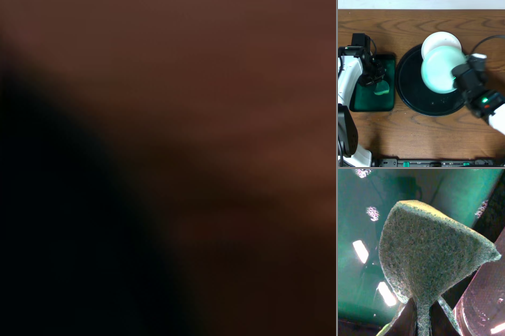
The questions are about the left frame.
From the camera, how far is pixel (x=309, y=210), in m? Roughly 0.31 metres from the viewpoint.
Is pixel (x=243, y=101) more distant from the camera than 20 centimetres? Yes
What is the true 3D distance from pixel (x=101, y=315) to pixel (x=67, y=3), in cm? I get 16 centimetres.
